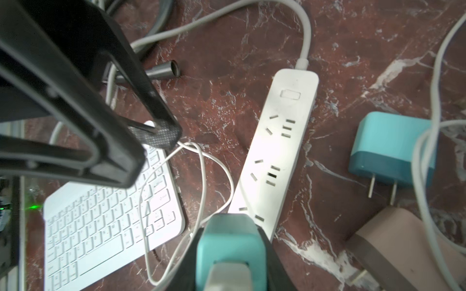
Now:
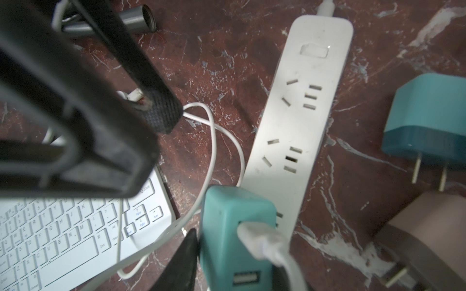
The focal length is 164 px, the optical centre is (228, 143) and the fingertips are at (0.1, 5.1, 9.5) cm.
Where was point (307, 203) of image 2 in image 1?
[290, 214]
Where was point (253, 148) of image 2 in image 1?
[244, 167]
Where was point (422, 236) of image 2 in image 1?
[374, 242]
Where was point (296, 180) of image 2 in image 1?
[275, 192]
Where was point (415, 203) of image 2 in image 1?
[377, 215]
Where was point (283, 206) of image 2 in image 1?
[264, 213]
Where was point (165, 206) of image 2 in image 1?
[177, 212]
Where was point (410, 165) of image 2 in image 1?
[369, 183]
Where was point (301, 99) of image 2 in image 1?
[280, 130]
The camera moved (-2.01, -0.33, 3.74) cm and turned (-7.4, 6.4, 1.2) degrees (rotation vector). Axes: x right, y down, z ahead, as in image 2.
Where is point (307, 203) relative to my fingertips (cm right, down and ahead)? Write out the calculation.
Same point in image 1: (290, 214)
Lens distortion: small
With the camera's turn undone = (290, 214) rotated by (7.4, -6.4, -1.2) degrees = (269, 187)
Disparity in x = 269 - 307 = -38 px
Pixels from centre = 269 - 228 = 41 px
Depth = (focal length * move right - pixels from centre * move ahead) / disparity = (164 * (-2.01) - 41 * 3.74) / (-38) = (-329.64 - 153.34) / (-38) = -482.98 / (-38) = 12.7 cm
Right of the camera ≈ 6.1 cm
Down from the camera ≈ 4.4 cm
From the fingertips = (right, down, depth) - fingertips = (6.1, 4.4, 12.7) - (0.1, 5.1, 9.5) = (6.0, -0.7, 3.2) cm
Between the fingers? no
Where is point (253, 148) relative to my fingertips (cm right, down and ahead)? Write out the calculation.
Same point in image 1: (244, 167)
Lens distortion: small
With the camera's turn undone = (244, 167) rotated by (7.4, -6.4, -1.2) degrees = (226, 145)
Disparity in x = 226 - 253 = -27 px
Pixels from centre = 226 - 228 = -2 px
Depth = (focal length * move right - pixels from centre * move ahead) / disparity = (164 * (-2.01) - (-2) * 3.74) / (-27) = (-329.64 - (-7.48)) / (-27) = -322.16 / (-27) = 11.9 cm
Right of the camera = (x - centre x) * depth / focal length = (253 - 228) * 11.9 / 164 = 1.8 cm
Down from the camera = (y - centre y) * depth / focal length = (148 - 143) * 11.9 / 164 = 0.4 cm
From the fingertips = (right, down, depth) - fingertips = (1.8, 0.4, 11.9) - (0.1, 5.1, 9.5) = (1.7, -4.7, 2.4) cm
Between the fingers? no
